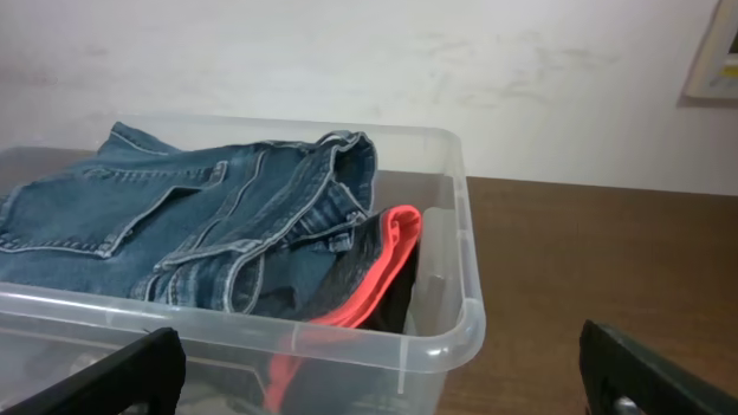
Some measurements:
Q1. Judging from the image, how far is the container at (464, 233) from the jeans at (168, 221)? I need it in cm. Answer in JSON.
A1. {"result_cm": 19.6}

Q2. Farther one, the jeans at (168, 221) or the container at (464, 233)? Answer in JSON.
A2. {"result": "jeans"}

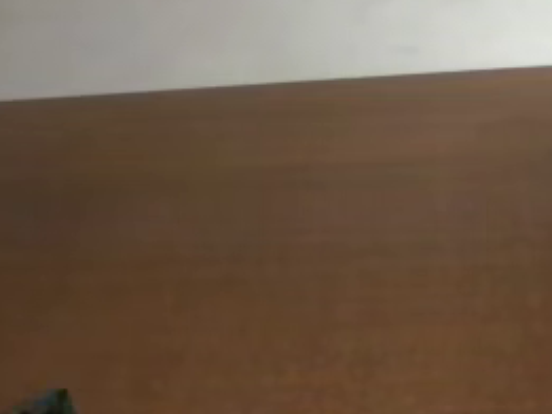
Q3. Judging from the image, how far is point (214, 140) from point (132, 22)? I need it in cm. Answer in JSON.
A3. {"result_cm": 15.8}

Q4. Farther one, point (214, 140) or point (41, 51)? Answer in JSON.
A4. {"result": "point (41, 51)"}

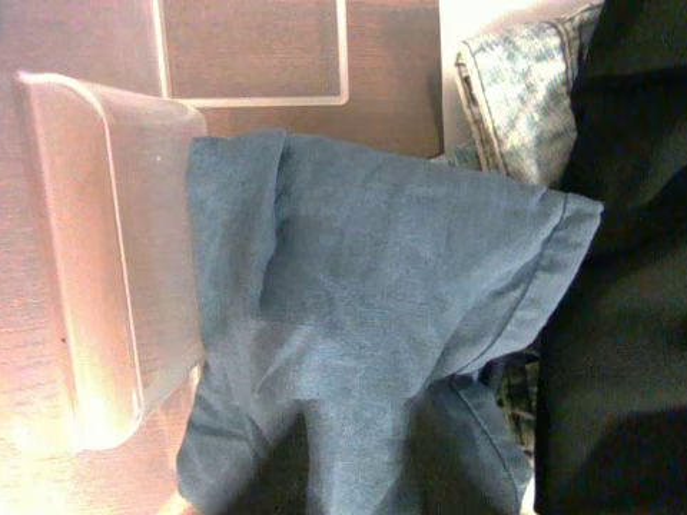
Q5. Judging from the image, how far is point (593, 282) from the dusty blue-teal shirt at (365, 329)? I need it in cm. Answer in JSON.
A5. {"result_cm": 8.5}

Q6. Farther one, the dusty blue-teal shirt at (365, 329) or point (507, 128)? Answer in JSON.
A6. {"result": "point (507, 128)"}

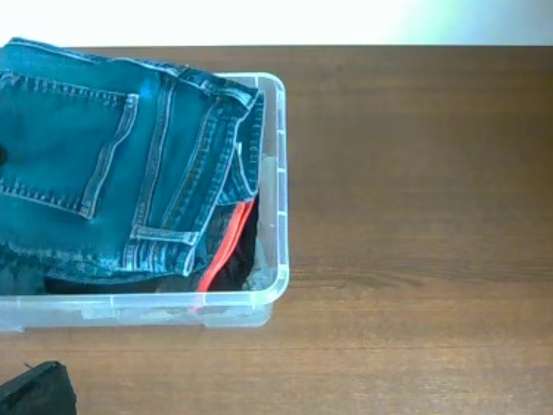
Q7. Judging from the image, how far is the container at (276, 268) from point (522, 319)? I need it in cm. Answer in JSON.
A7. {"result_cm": 31.5}

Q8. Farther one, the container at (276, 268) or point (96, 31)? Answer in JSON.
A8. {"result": "point (96, 31)"}

